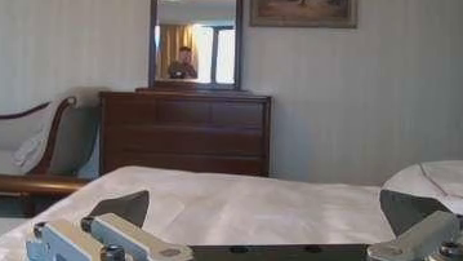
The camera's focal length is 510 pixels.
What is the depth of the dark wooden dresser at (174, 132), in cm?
326.5
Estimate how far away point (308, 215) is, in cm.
133.7
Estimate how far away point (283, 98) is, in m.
3.606
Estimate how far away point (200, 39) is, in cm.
362.9
